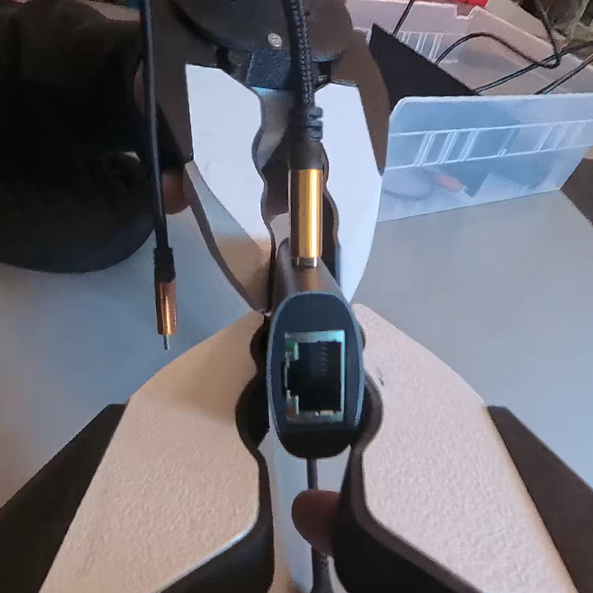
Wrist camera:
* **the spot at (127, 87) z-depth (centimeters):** 29.2
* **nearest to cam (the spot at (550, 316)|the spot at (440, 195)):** spot at (550, 316)
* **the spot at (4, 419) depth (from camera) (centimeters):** 22.7
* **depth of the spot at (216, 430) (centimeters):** 8.7
